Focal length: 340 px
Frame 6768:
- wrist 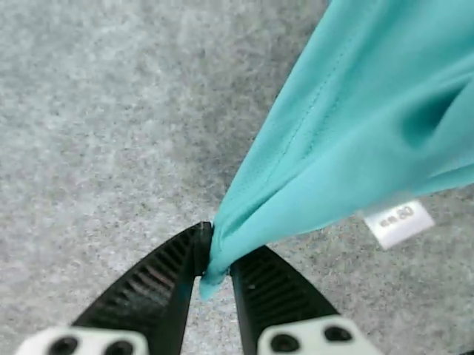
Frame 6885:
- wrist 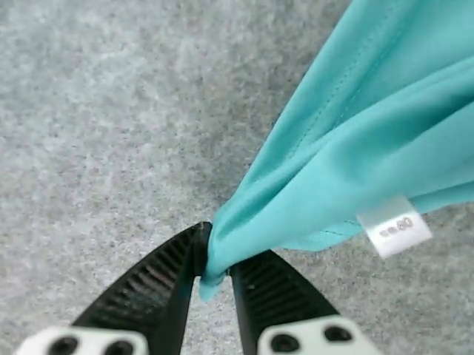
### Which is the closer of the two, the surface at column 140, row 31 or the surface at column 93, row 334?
surface at column 93, row 334

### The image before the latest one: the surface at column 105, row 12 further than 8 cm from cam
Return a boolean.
true

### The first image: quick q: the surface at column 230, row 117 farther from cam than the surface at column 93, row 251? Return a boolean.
false

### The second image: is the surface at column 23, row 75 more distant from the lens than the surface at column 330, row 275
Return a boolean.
false

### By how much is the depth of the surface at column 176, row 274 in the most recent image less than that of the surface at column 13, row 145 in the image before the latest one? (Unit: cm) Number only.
3.1

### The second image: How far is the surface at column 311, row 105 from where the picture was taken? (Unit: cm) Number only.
10.8

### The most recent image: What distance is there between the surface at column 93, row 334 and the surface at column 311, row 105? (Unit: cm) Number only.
8.7

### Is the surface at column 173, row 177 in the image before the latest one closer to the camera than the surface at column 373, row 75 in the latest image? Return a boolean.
false

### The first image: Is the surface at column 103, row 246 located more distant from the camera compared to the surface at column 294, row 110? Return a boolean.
true

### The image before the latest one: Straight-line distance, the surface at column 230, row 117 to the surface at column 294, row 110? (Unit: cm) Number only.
2.4

